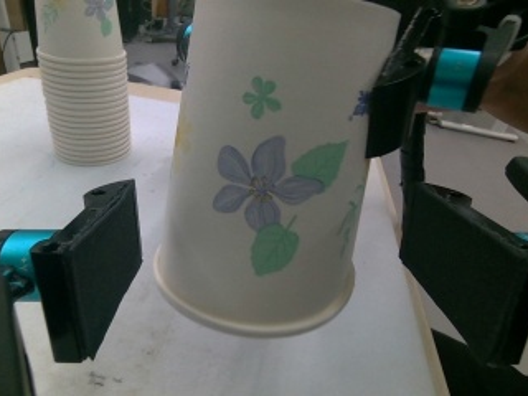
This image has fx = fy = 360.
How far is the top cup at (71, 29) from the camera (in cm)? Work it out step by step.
Actual span ≈ 6.1 cm
Edge pixels: (38, 29), (119, 29)
Span in pixels = 119 − 38 = 81 px
Depth = focal length × actual span / span in pixels = 360 × 6.1 / 81 = 27.1 cm
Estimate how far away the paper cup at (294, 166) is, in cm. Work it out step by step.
Actual span ≈ 5.5 cm
Edge pixels: (175, 147), (365, 178)
Span in pixels = √((365 − 175)² + (178 − 147)²) = 193 px
Depth = focal length × actual span / span in pixels = 360 × 5.5 / 193 = 10.3 cm
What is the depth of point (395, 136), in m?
0.095
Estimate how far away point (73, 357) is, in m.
0.065
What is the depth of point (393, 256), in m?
0.270
